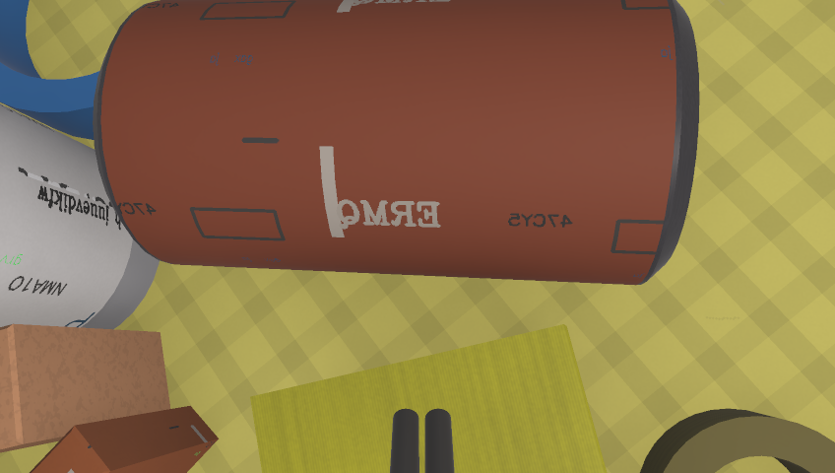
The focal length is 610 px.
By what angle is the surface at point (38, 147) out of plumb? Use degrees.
0 degrees
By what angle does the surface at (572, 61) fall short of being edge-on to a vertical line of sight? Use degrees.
84 degrees
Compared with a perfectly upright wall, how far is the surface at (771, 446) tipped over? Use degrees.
90 degrees
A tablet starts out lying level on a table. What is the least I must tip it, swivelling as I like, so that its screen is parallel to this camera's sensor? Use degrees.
14 degrees
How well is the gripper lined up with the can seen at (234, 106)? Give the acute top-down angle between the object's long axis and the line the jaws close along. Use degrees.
4 degrees
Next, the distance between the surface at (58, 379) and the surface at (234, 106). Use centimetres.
8 cm
